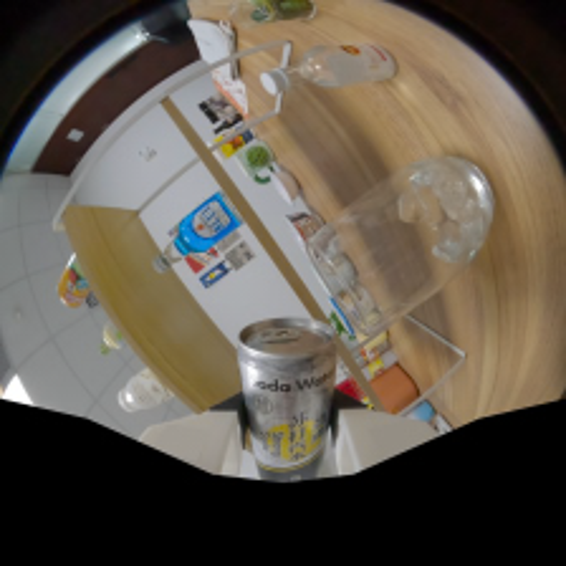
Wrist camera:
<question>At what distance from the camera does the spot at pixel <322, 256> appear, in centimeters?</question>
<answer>about 9.5cm</answer>
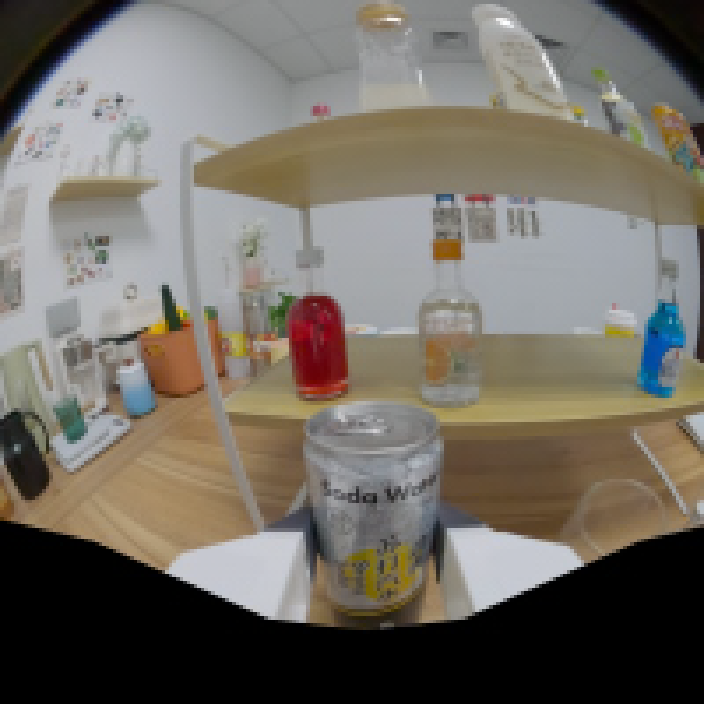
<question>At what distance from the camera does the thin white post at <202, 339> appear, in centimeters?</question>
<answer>about 18.2cm</answer>
